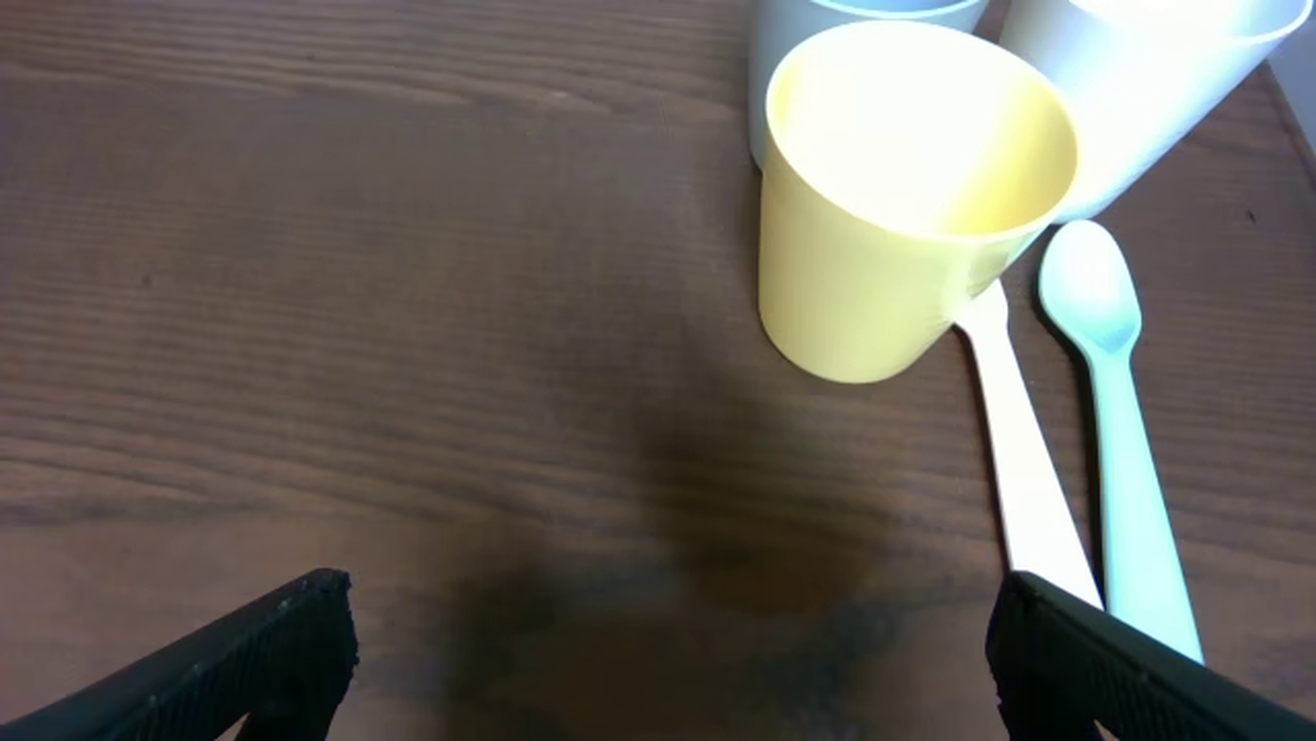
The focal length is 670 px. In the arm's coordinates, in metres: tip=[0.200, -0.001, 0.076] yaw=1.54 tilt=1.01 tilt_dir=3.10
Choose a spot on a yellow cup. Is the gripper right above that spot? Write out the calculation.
Yellow cup: pixel (905, 198)
Spot straight below the gripper: (649, 685)
Error right in the image ≈ 0.079 m
Error up in the image ≈ 0.139 m
Image right, in the arm's axes = (cos(yaw), sin(yaw)) = (cos(1.54), sin(1.54)) = (0.031, 1.000)
Image up, in the arm's axes = (-sin(yaw), cos(yaw)) = (-1.000, 0.031)
Move = error right × image right + error up × image up = 0.079 × (0.031, 1.000) + 0.139 × (-1.000, 0.031) = (-0.137, 0.083) m
New position = tip + move = (0.200, -0.001) + (-0.137, 0.083) = (0.063, 0.082) m
Length of the move = √((-0.137)² + 0.083²) = 0.160 m
Lined up (within 0.02 m)? 0.160 ≥ 0.02, so no
